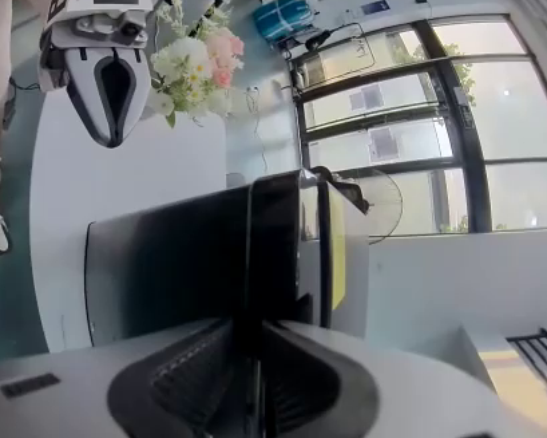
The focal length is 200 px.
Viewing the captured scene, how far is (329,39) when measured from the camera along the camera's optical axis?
286.0cm

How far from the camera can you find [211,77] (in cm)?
28.7

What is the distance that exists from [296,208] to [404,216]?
3.132 metres

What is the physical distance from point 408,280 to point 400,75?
2995 mm

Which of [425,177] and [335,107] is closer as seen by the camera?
[425,177]

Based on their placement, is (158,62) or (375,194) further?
(375,194)

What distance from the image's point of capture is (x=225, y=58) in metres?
0.341

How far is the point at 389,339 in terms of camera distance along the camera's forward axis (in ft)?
7.821

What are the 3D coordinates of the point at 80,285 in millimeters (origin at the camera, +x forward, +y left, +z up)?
(310, 412, -147)

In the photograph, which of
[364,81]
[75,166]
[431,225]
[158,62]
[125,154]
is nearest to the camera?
[158,62]

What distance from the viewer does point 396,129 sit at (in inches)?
104.50

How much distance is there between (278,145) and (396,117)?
72.31 inches

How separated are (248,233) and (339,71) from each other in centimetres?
395.2

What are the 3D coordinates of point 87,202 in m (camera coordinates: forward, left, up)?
(0.336, 0.406, 0.037)

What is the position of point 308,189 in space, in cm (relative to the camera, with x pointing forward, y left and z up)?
(10.4, -1.8, 1.5)

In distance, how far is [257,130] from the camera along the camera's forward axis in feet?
7.890

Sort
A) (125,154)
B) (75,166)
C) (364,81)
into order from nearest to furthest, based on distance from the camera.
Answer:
(75,166)
(125,154)
(364,81)

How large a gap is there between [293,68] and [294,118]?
1048 millimetres

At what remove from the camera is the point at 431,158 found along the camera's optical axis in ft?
7.970

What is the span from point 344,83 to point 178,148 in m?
3.451

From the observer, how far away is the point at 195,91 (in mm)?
281

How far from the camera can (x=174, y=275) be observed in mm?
120

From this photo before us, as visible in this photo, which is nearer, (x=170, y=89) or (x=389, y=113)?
(x=170, y=89)
